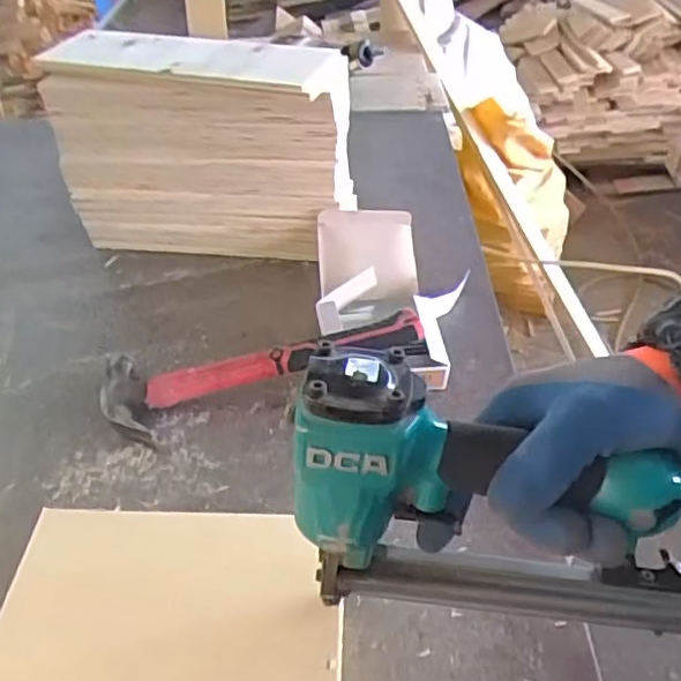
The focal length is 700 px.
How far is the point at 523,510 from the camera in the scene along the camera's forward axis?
33.5 centimetres

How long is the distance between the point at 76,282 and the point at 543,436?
72.5cm

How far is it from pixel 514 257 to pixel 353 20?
0.951 metres

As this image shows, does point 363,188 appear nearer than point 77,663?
No

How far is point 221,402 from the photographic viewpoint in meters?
0.720

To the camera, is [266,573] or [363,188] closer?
[266,573]

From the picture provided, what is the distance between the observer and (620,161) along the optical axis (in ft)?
8.137

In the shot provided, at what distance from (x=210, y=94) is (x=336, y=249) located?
9.15 inches

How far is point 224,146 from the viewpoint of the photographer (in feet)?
2.795

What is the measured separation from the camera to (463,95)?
2092 mm

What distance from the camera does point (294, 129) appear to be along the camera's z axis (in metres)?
0.822

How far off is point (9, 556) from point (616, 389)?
0.514 m

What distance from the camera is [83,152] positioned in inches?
34.47

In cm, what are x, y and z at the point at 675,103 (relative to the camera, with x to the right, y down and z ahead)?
(118.3, -83.7, 247.6)

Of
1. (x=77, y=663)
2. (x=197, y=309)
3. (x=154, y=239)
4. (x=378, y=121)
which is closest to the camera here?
(x=77, y=663)

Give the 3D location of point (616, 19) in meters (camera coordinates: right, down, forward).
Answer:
(1.009, -1.173, 2.562)

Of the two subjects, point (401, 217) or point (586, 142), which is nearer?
point (401, 217)

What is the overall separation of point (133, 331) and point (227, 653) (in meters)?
0.494

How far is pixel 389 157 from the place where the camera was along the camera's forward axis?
113.2 cm

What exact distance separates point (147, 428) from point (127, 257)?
1.184 feet

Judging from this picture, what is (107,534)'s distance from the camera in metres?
0.447

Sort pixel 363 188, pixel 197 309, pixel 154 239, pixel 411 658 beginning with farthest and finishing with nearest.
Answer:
pixel 363 188 → pixel 154 239 → pixel 197 309 → pixel 411 658

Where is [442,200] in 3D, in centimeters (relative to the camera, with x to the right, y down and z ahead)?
(15.0, -20.6, 103.2)
